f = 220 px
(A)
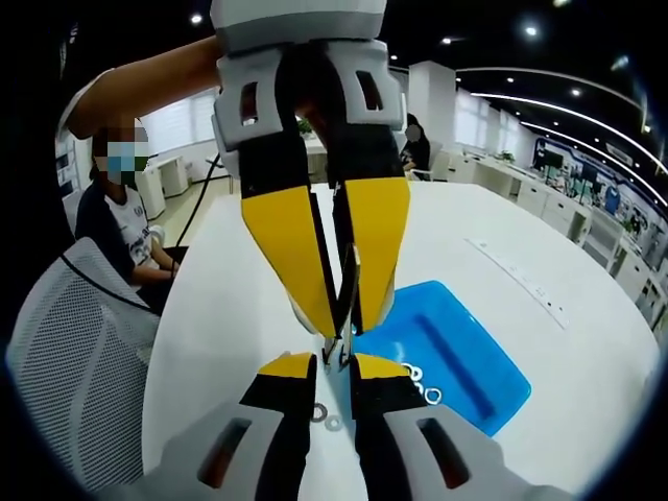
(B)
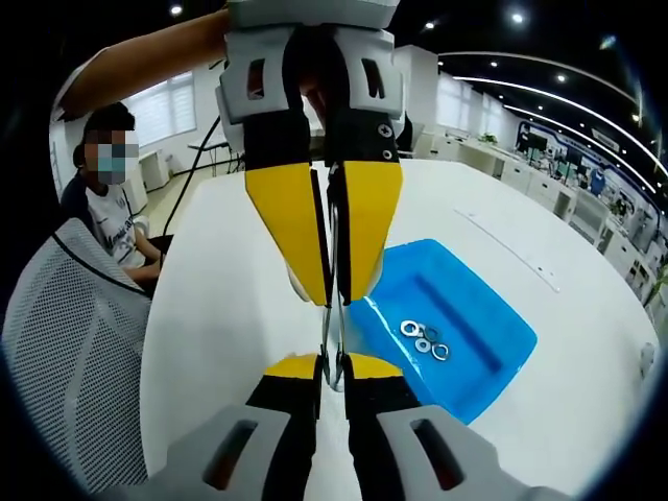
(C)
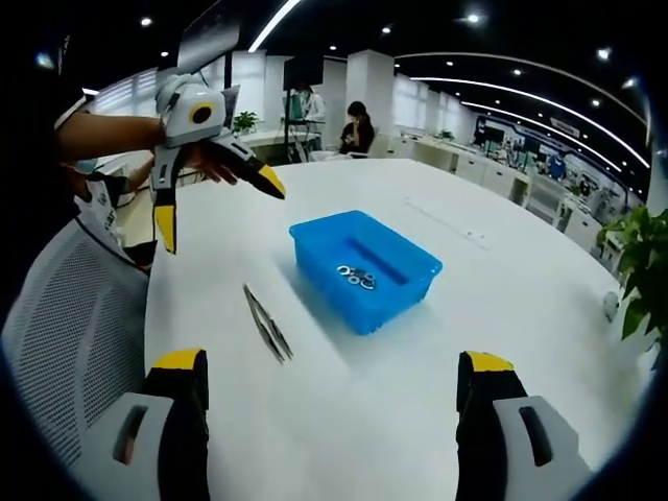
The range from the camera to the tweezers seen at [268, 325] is 0.219 m.
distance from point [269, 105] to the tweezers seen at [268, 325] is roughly 4.197 m
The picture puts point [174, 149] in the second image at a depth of 3.069 m.
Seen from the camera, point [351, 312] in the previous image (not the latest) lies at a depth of 0.212 m.
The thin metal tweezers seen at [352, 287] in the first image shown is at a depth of 0.064 m.
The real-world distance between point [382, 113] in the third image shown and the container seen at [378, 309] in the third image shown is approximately 4.768 m.
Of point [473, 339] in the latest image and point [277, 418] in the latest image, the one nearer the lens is point [277, 418] in the latest image.
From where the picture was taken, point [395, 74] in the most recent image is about 3.564 m away.
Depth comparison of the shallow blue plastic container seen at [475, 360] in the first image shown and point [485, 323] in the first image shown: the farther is point [485, 323] in the first image shown.
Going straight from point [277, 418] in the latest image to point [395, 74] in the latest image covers 5.554 m.
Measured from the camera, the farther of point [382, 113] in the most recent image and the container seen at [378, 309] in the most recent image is point [382, 113] in the most recent image.
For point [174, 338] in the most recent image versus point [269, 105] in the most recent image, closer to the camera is point [174, 338] in the most recent image.
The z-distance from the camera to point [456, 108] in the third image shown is 4.604 m.
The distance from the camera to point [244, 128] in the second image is 0.061 m.
